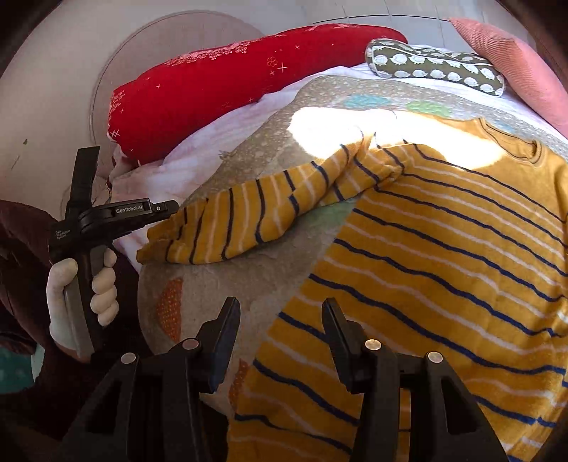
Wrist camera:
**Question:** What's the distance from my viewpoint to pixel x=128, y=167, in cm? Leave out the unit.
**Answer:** 55.1

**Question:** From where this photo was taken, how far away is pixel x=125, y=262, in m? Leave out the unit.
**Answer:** 0.327

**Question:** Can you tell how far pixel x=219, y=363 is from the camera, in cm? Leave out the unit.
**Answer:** 7.4

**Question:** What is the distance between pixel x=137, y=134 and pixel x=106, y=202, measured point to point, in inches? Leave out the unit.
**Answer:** 17.2

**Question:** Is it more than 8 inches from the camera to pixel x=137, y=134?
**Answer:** yes

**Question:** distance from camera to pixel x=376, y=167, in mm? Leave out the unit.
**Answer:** 210

